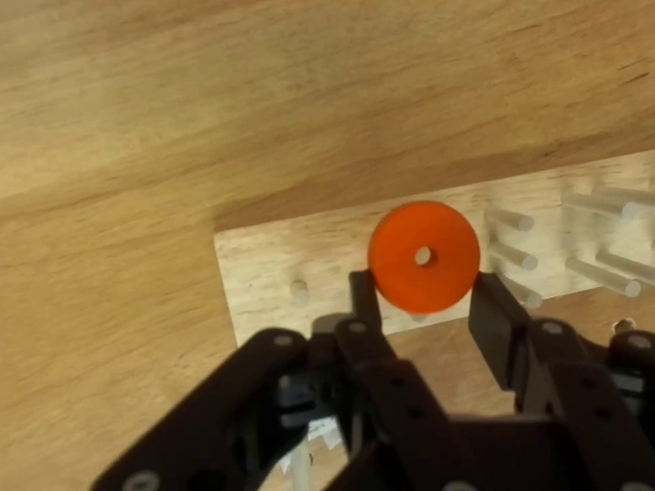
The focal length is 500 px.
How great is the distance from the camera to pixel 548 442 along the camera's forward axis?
0.09 meters

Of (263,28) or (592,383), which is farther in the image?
(263,28)

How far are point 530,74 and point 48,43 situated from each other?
0.18m

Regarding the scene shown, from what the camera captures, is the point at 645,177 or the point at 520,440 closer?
the point at 520,440

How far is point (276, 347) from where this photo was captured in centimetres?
11.5

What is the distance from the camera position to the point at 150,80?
0.18 metres

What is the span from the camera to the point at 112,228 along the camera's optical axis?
0.615 ft

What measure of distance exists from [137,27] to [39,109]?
44mm

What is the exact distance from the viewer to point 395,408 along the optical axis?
0.09 meters

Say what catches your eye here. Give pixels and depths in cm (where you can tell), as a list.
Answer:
- orange ring (439,280)
- lone short peg (300,292): 18.8 cm
- wooden board (265,266): 18.8 cm

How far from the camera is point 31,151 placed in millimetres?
178

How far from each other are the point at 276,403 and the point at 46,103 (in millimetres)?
137

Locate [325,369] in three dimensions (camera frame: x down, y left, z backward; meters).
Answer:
(0.029, 0.001, -0.118)

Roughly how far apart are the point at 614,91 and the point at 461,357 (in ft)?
0.43

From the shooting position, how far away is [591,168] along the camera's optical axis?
0.656 ft

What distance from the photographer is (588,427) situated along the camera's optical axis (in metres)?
0.08

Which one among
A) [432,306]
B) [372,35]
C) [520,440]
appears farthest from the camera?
[372,35]

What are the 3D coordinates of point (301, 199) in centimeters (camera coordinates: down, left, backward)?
(-1.8, 1.0, -19.6)
